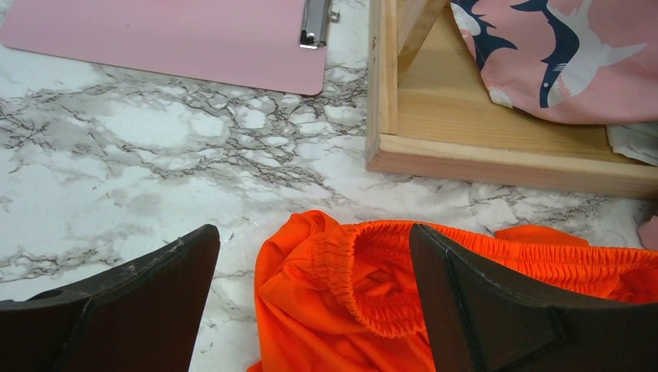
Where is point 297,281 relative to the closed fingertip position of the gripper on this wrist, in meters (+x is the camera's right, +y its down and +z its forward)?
(-0.018, 0.047, 0.091)

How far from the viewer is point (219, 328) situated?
274 millimetres

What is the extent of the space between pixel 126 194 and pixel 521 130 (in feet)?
1.323

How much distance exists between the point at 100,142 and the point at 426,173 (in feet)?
1.003

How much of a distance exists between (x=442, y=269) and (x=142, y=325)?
8.8cm

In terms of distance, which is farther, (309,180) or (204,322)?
(309,180)

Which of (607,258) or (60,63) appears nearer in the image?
(607,258)

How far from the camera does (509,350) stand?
0.070 metres

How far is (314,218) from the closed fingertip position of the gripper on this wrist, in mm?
127

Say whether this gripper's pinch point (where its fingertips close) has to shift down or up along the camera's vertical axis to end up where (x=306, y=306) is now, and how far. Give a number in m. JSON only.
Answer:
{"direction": "down", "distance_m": 0.064}

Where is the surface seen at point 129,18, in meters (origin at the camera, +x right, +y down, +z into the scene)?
(-0.208, -0.176, 0.340)

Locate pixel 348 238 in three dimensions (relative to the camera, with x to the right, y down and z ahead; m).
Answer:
(0.010, 0.031, 0.214)

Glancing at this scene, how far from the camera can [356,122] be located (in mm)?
347

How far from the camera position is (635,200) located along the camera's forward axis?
1.220 ft

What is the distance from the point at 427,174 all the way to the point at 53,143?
346 mm

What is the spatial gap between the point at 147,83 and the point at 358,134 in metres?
0.213

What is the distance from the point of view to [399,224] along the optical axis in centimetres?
23.0

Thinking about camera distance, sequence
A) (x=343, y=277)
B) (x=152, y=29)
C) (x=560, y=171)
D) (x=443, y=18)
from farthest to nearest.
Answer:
(x=443, y=18), (x=152, y=29), (x=560, y=171), (x=343, y=277)

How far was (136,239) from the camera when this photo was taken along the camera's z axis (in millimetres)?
284

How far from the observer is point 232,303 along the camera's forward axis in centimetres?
28.1

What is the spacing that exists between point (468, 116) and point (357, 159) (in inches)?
5.34

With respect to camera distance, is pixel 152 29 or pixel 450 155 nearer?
pixel 450 155

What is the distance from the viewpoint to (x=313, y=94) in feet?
1.130

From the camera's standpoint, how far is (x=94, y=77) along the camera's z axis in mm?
318

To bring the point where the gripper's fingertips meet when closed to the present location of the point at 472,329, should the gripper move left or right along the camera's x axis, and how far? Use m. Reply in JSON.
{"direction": "right", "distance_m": 0.044}

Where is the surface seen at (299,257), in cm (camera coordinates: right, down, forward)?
(-2.4, 4.9, 24.1)

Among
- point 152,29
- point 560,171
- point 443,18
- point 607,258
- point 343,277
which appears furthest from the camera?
point 443,18
